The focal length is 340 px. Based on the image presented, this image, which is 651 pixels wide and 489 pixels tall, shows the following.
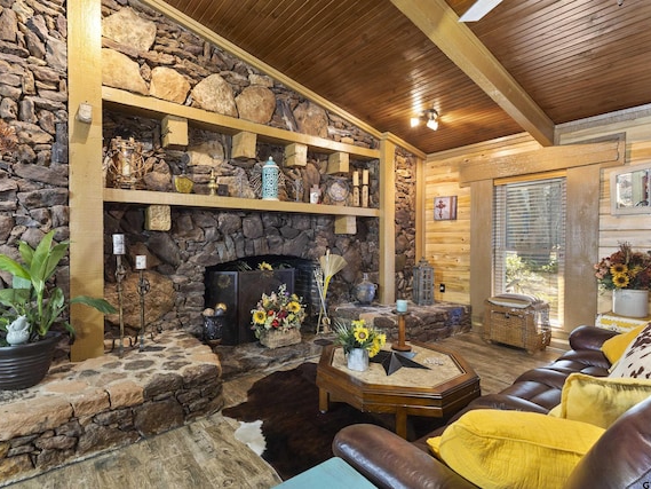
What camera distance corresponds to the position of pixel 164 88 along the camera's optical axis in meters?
2.96

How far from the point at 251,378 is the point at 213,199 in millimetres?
1659

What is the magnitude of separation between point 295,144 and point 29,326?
2783 mm

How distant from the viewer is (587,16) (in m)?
2.47

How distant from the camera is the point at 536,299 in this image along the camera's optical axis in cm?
398

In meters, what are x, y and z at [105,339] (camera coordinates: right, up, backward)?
(-1.89, -0.81, -2.88)

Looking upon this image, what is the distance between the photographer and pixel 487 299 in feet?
13.8

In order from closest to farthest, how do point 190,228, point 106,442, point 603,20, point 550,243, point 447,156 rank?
1. point 106,442
2. point 603,20
3. point 190,228
4. point 550,243
5. point 447,156

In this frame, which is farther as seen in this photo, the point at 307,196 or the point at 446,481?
the point at 307,196

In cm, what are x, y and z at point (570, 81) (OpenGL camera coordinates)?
(223, 148, -321)

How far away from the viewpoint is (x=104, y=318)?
2847 mm

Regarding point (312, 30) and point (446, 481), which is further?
point (312, 30)

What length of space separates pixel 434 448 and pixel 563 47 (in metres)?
3.18

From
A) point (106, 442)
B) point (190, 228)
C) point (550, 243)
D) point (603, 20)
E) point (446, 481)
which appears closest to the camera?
point (446, 481)

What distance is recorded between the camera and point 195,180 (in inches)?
130

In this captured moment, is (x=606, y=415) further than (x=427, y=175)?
No

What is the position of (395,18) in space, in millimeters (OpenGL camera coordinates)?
(538, 1752, -2688)

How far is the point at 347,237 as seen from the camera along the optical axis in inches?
177

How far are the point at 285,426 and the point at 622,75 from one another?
3929 mm

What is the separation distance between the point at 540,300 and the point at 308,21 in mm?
3764

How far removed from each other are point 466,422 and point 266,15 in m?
3.20

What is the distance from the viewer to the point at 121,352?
2.60 metres

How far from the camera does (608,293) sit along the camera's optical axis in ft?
11.9
